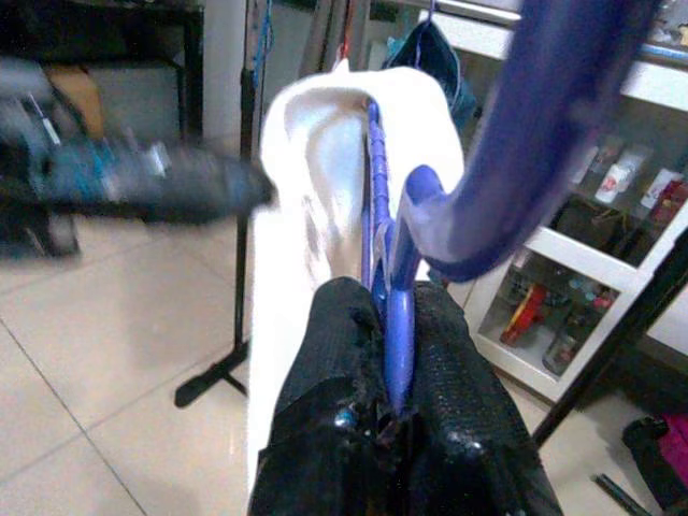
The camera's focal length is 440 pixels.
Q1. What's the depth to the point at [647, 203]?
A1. approx. 886 mm

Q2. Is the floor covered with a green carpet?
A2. No, it's pale tile.

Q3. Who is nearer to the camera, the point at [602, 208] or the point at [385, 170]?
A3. the point at [385, 170]

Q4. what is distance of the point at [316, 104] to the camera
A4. approx. 174 mm

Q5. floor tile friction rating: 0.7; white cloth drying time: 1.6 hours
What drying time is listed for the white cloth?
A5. 1.6 hours

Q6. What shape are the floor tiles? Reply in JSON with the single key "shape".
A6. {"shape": "square"}

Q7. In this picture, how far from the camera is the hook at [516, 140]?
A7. approx. 45 mm

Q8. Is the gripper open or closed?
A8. Closed on the hanger.

